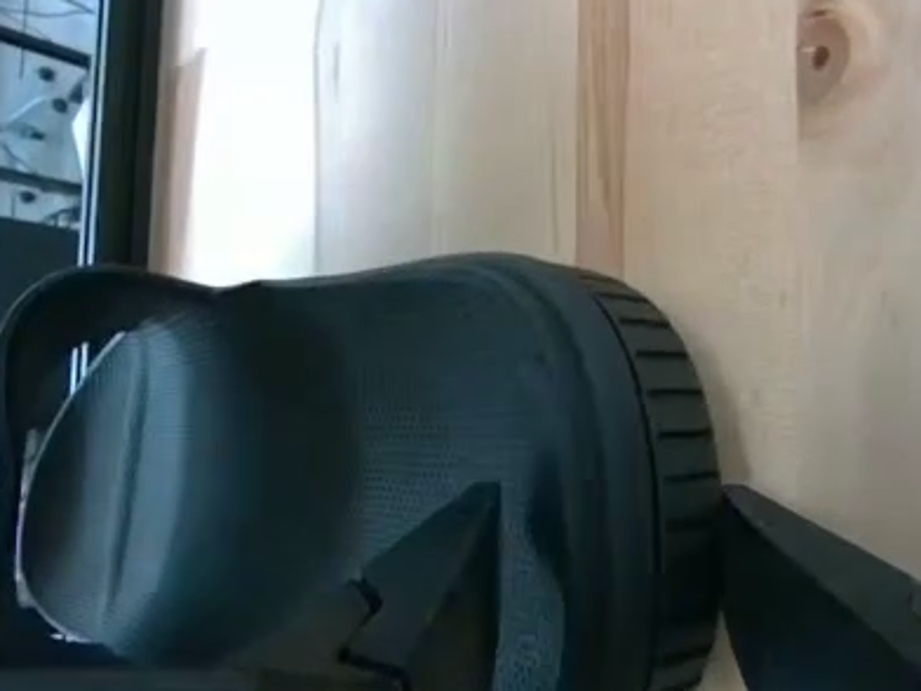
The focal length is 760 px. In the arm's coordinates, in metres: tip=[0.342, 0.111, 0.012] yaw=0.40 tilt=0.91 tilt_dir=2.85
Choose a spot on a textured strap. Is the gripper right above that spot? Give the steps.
Textured strap: at (118, 297)
Spot straight below the gripper: (610, 516)
Offset right in the image: about -0.130 m
Offset up in the image: about 0.054 m
Image right, in the arm's axes = (cos(yaw), sin(yaw)) = (cos(0.40), sin(0.40)) = (0.921, 0.389)
Image up, in the arm's axes = (-sin(yaw), cos(yaw)) = (-0.389, 0.921)
Move = offset right * image right + offset up * image up = -0.130 * (0.921, 0.389) + 0.054 * (-0.389, 0.921) = (-0.141, -0.001) m
New position = tip + move = (0.342, 0.111) + (-0.141, -0.001) = (0.201, 0.110) m
Distance to move = sqrt((-0.141)^2 + (-0.001)^2) = 0.141 m
Lined up (within 0.02 m)? 0.141 >= 0.02, so no
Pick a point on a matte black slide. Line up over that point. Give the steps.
Matte black slide: at (290, 412)
Spot straight below the gripper: (610, 516)
Offset right in the image: about -0.069 m
Offset up in the image: about 0.021 m
Image right, in the arm's axes = (cos(yaw), sin(yaw)) = (cos(0.40), sin(0.40)) = (0.921, 0.389)
Image up, in the arm's axes = (-sin(yaw), cos(yaw)) = (-0.389, 0.921)
Move = offset right * image right + offset up * image up = -0.069 * (0.921, 0.389) + 0.021 * (-0.389, 0.921) = (-0.072, -0.008) m
New position = tip + move = (0.342, 0.111) + (-0.072, -0.008) = (0.270, 0.103) m
Distance to move = sqrt((-0.072)^2 + (-0.008)^2) = 0.072 m
Lined up already (within 0.02 m)? 0.072 >= 0.02, so no
